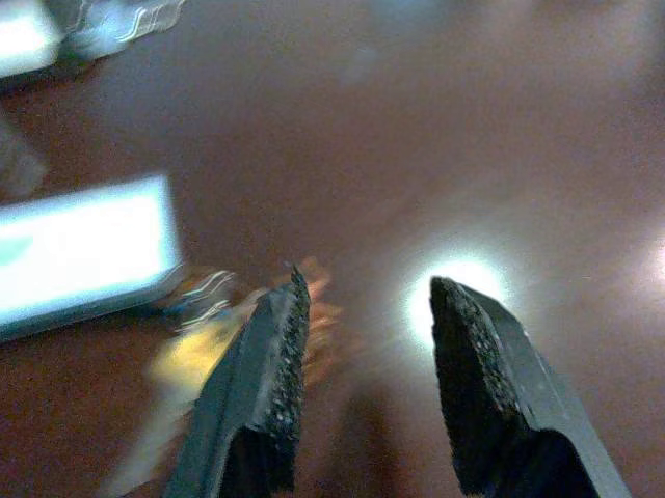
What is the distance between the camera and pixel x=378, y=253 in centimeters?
16.3
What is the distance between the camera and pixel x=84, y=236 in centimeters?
15.5
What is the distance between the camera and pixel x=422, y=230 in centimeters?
17.2
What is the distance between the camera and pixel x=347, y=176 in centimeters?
18.5
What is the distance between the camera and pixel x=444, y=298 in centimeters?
10.1
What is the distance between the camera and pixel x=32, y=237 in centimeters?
15.4
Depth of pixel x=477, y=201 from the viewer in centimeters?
18.3
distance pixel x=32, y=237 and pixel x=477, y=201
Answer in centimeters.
17.6
